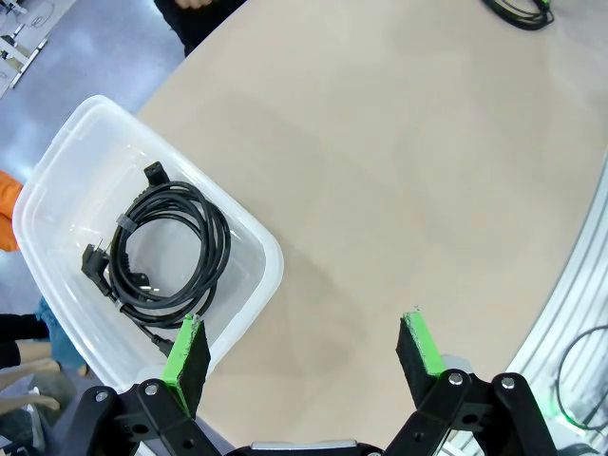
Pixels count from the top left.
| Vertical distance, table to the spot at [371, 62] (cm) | 0.0 |
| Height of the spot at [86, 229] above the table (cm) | 1.6 |
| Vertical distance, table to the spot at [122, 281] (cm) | 5.7 |
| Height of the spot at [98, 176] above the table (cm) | 2.8 |
